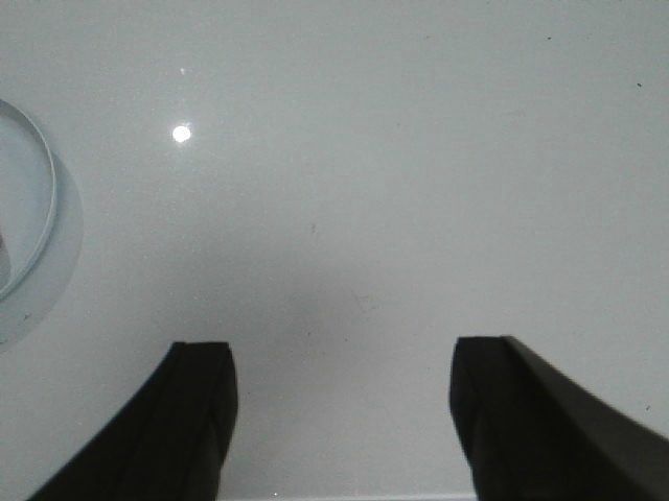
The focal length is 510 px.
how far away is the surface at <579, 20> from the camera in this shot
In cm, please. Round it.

43 centimetres

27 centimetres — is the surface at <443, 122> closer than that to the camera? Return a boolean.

false

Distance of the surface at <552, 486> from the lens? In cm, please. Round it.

8 centimetres

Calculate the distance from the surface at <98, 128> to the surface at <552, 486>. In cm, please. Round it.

40 centimetres

